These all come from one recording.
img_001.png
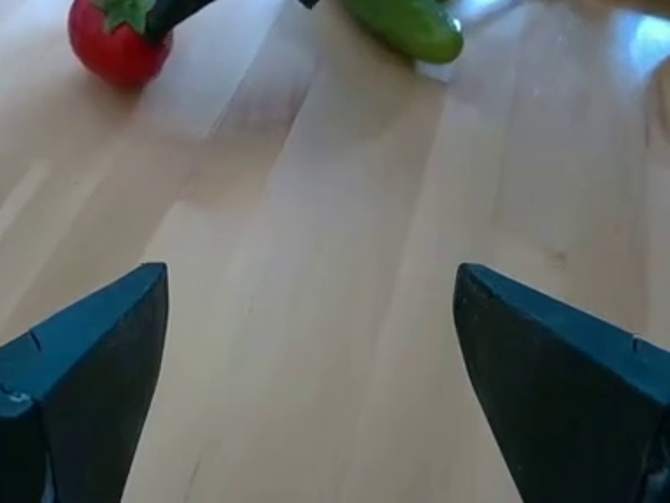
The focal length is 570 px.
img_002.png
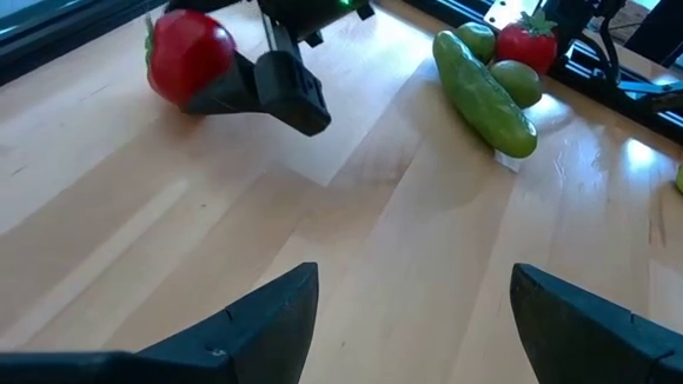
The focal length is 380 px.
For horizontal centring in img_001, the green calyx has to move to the right.
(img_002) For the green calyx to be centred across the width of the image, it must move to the left.
